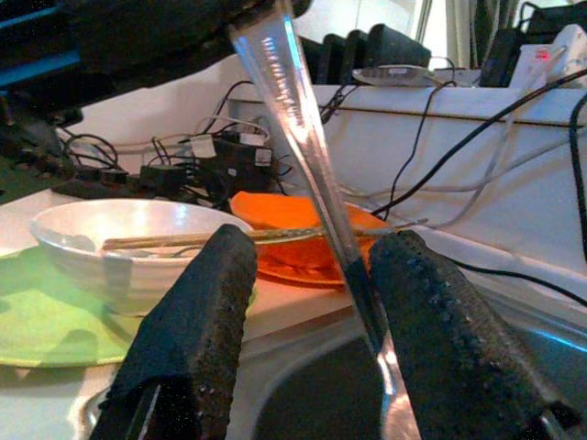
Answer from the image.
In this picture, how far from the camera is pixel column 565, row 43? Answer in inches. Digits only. 16.1
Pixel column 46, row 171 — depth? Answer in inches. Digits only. 4.2
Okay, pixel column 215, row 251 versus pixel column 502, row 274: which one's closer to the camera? pixel column 215, row 251
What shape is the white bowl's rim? Round
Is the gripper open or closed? Partly open
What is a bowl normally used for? Holding food
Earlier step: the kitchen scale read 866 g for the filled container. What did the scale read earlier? The scale read 866 g.
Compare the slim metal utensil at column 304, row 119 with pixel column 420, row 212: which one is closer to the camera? slim metal utensil at column 304, row 119
